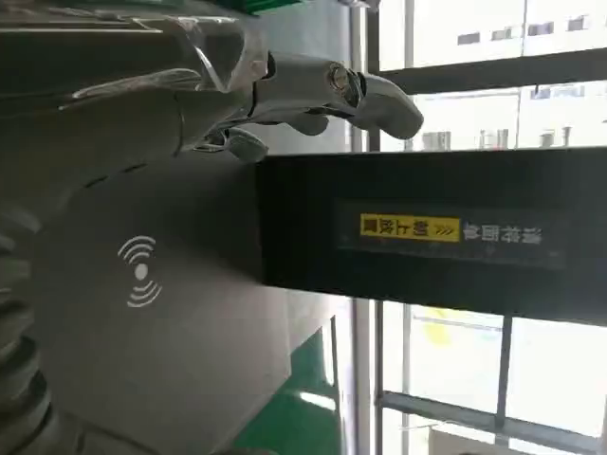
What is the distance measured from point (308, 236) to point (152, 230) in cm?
15.1

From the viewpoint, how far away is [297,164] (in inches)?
15.35

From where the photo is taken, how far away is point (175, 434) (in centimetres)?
32.9

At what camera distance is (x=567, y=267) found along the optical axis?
293 mm

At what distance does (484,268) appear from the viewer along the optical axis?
322 mm

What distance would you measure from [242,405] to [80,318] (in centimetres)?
21.7

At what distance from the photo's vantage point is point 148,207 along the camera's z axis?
29.7 cm

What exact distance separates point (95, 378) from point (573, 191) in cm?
35.0

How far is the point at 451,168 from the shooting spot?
1.056 feet

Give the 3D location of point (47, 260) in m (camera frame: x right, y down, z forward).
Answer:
(-0.143, 0.018, 0.232)

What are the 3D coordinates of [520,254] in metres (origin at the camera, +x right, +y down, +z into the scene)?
(0.169, 0.021, 0.307)

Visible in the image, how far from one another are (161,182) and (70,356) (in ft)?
0.43

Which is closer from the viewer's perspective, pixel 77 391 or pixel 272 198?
pixel 77 391

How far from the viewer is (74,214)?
0.25 metres

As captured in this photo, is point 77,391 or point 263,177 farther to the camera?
point 263,177

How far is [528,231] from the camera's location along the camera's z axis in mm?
302

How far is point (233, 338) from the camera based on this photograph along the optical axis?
0.40m

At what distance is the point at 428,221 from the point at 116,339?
25.2cm

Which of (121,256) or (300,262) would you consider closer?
(121,256)

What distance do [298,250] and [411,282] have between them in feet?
0.38

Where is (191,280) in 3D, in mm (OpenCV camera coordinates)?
(-93, 44, 341)
